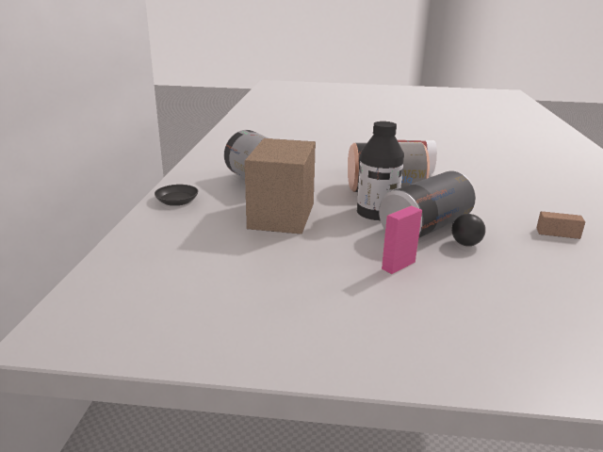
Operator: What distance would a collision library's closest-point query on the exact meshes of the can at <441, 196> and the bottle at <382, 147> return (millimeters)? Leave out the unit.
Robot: 13
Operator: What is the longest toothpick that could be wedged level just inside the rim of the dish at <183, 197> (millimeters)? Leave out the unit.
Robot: 59
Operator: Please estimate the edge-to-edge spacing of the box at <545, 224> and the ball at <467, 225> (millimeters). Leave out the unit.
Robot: 88
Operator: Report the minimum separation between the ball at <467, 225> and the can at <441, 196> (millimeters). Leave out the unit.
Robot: 9
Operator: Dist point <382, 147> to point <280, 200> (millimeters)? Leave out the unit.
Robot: 149
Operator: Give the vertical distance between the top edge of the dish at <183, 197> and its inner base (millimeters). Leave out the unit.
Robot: 9
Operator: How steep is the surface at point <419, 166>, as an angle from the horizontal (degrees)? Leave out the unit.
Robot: 69
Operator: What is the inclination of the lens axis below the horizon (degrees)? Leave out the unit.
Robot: 26
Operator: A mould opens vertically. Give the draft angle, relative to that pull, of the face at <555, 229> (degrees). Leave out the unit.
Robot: 0
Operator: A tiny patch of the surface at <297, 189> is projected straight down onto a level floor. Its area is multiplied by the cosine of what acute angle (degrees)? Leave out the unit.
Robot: 90
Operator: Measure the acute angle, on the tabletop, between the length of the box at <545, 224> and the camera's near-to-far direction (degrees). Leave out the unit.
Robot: 77
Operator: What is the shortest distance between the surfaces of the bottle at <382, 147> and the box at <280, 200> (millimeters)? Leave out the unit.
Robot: 63
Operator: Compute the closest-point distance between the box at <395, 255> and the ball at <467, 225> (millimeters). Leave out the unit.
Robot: 67
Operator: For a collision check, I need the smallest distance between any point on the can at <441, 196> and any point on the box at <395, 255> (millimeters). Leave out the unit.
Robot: 23
